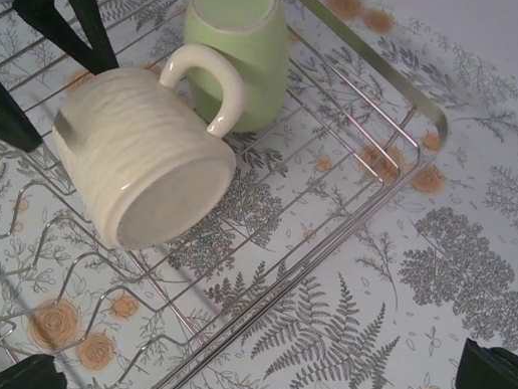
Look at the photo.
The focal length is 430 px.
To place a cup beside the mug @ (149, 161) on the side away from the pale green cup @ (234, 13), should it go right or left of the mug in the image? -> Left.
If the mug got shoved away from the pale green cup, would it move to the right from the camera's view? -> No.
